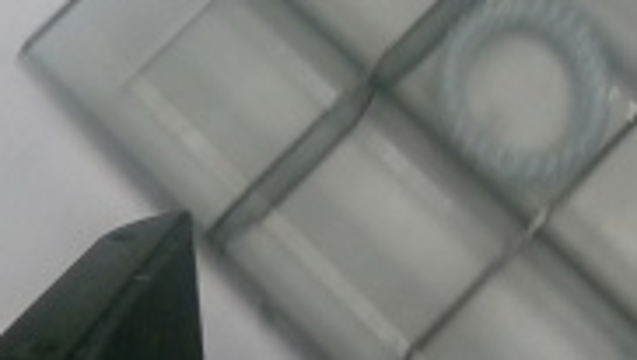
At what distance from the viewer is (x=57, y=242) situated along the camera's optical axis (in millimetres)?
231

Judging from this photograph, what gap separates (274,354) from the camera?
21.4cm

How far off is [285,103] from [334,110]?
0.02 m

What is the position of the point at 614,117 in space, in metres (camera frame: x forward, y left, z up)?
(0.213, -0.085, 0.018)

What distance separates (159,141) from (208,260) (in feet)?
0.13

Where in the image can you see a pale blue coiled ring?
(519, 82)

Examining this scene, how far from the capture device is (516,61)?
0.728 ft

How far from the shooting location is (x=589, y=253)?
206 mm

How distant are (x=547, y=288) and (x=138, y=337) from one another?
0.15 metres

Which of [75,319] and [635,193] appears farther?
[635,193]

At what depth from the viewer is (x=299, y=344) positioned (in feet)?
0.70

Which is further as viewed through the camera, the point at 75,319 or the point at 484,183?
the point at 484,183

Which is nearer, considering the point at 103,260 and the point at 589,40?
the point at 103,260

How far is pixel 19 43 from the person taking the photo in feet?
0.81

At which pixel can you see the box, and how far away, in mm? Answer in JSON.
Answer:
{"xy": [316, 183], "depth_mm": 223}

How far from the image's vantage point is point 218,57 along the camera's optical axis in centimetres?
23.6

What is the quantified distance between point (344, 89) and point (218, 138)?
0.131 ft

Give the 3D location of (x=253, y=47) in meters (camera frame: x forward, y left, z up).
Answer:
(0.235, 0.019, 0.040)

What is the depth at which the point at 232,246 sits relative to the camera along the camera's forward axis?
22.3 centimetres
